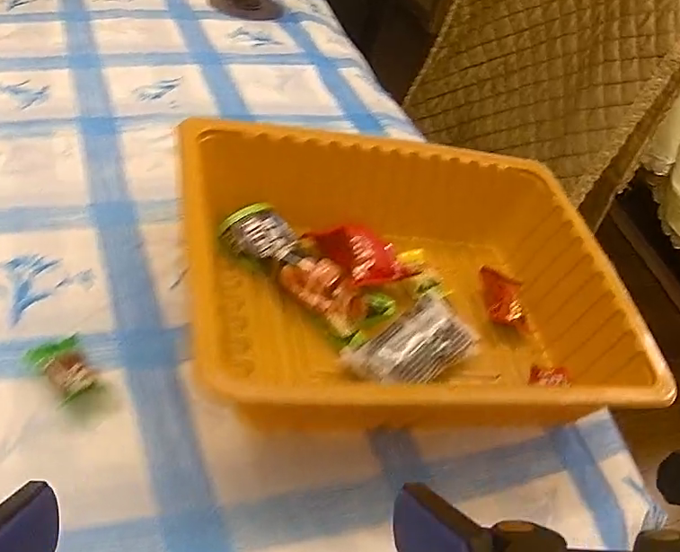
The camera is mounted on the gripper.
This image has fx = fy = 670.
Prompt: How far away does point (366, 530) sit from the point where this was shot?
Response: 312 mm.

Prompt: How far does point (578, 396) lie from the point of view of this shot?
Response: 330 mm.

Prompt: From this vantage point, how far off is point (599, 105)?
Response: 865 mm.

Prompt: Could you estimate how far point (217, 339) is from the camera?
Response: 285 mm.

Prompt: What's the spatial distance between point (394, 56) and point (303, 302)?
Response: 2364 mm.

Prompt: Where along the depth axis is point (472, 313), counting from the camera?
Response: 451 mm.

